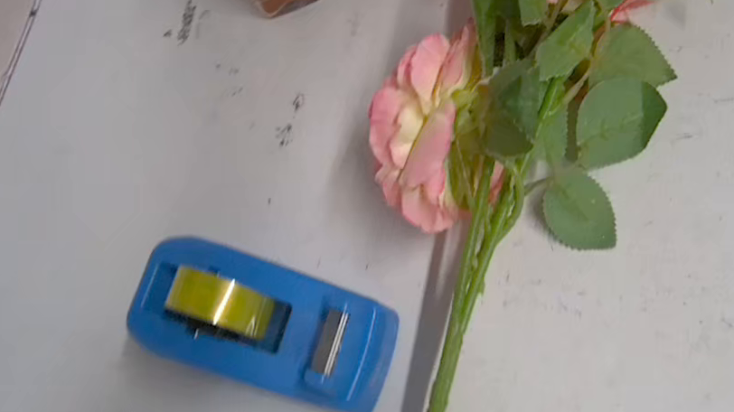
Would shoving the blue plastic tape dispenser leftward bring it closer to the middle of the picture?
No

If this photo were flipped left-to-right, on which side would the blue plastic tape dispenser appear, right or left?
Right

